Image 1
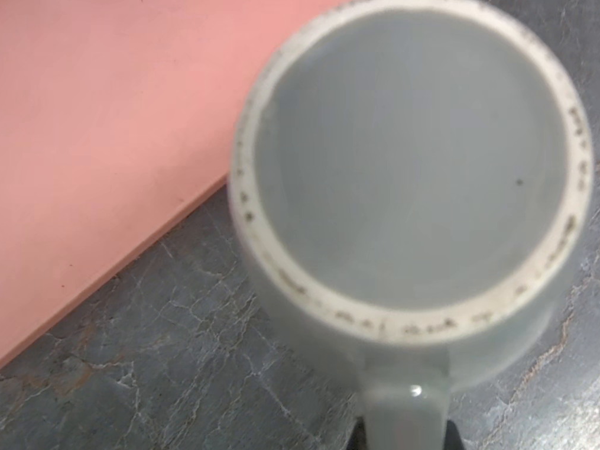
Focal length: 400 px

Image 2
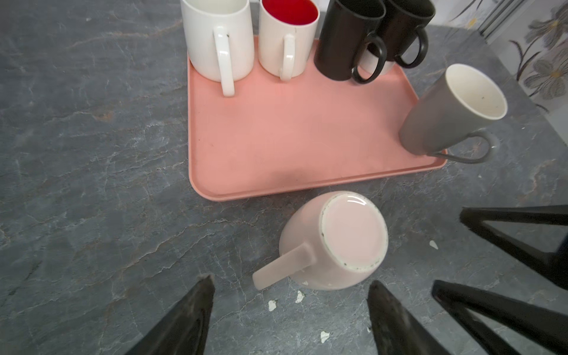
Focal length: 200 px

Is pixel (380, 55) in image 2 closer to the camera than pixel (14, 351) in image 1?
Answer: No
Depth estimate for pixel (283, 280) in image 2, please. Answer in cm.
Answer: Approximately 21.2 cm
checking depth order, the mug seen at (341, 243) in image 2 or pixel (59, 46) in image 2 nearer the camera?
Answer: The mug seen at (341, 243) in image 2
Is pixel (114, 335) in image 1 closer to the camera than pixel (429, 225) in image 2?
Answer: Yes
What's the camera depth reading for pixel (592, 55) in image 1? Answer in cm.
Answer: Approximately 18.8 cm
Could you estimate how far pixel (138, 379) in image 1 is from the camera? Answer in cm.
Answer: Approximately 20.6 cm
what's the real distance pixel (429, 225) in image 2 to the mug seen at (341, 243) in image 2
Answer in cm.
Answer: Approximately 20.9 cm
